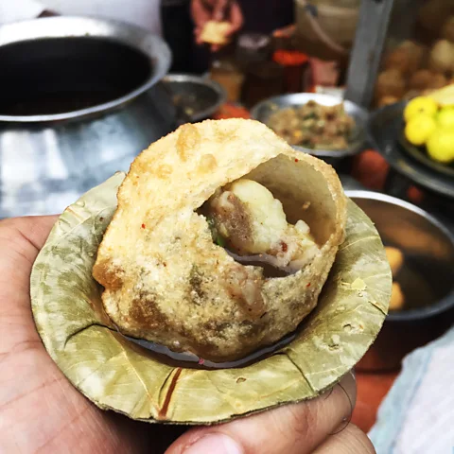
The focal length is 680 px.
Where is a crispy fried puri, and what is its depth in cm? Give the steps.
Position in the image: (185, 252)
Edge pixels: (130, 335), (293, 151)
Size in the image = √((293 − 130)² + (335 − 151)²) = 246 px
Actual size ≈ 6.0 cm
Distance = focal length × actual size ÷ size in the image = 680 × 6.0 ÷ 246 = 16.6 cm
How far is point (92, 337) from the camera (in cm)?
16.0
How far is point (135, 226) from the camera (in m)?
0.167
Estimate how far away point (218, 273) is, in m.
0.159
